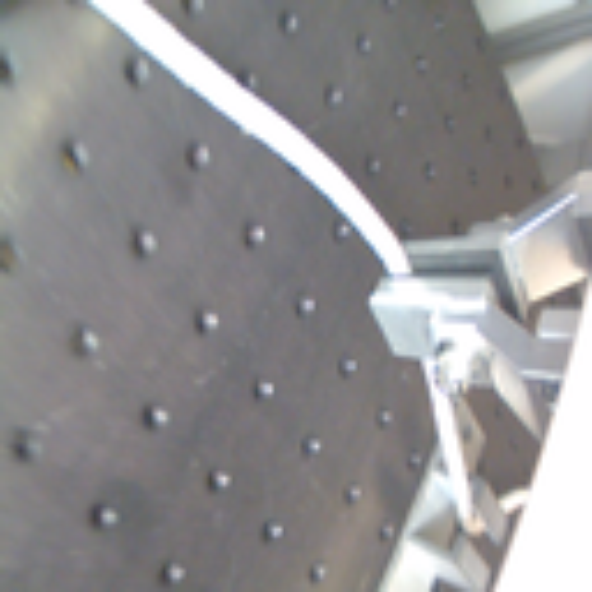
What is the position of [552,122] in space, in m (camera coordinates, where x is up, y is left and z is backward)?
(0.302, -0.609, -1.002)

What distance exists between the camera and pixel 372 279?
170 millimetres

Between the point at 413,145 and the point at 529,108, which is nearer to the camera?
the point at 413,145

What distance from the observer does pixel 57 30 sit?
0.347ft

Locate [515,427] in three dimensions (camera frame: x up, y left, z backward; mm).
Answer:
(-53, -119, -237)

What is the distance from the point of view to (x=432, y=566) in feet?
0.61

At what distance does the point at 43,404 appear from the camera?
0.347 ft

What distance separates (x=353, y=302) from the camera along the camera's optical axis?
16.5 cm

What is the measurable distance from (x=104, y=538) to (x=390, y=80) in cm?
15.3

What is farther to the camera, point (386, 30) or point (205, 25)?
point (386, 30)

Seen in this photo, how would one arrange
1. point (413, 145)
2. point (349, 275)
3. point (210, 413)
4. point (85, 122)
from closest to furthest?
point (85, 122) → point (210, 413) → point (349, 275) → point (413, 145)

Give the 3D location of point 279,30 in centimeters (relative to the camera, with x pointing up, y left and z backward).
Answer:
(6.3, 0.4, -14.6)

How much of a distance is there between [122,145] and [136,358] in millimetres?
41

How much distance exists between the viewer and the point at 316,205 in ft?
0.51

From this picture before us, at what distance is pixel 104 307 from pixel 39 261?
0.02 m

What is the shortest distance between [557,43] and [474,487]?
0.89 metres

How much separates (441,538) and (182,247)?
0.14 metres

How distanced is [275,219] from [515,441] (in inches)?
6.81

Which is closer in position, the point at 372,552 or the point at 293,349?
the point at 293,349

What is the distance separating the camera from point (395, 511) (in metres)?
0.18

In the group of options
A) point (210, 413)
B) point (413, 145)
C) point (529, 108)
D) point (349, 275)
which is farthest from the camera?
point (529, 108)

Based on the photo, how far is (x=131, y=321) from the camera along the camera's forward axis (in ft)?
0.39

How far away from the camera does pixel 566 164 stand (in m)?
0.71
